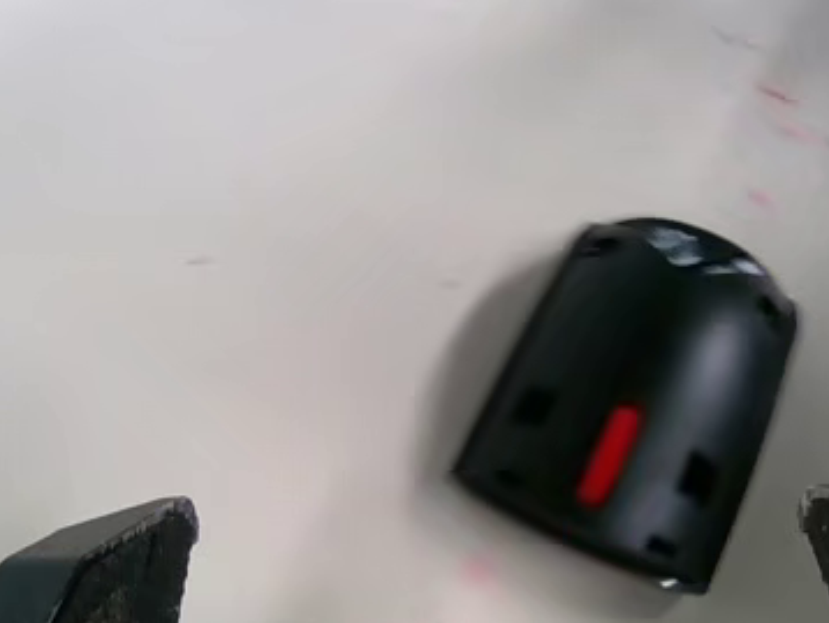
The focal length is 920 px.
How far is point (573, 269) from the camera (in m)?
0.213
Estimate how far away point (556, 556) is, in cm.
19.4
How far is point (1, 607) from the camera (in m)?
0.069
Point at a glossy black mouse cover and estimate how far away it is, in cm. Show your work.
Location: (624, 422)
Endpoints: (523, 330), (761, 449)
Span in the image = sqrt((761 - 523)^2 + (449 - 330)^2) = 266 px
Actual span: about 5.7 cm
Distance = focal length * actual span / span in the image = 920 * 5.7 / 266 = 19.7 cm
